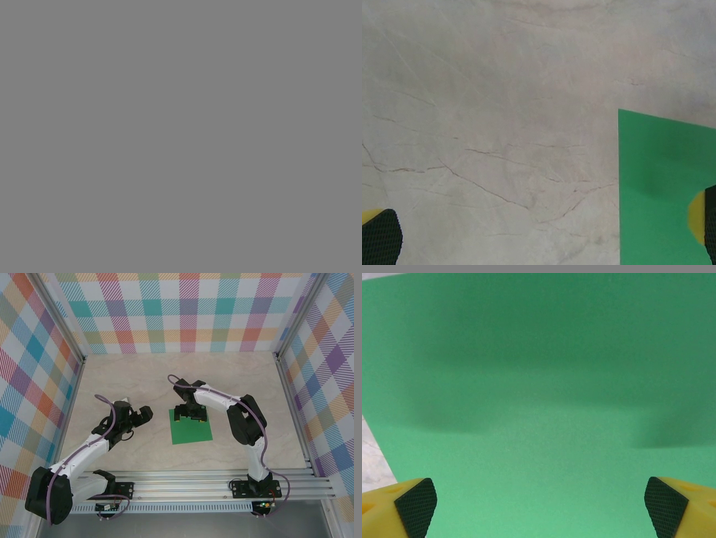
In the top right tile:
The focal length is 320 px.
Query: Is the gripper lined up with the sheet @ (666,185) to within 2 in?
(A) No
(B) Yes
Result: (A) No
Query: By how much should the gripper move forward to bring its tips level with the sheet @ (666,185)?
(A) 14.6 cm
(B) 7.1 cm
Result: (A) 14.6 cm
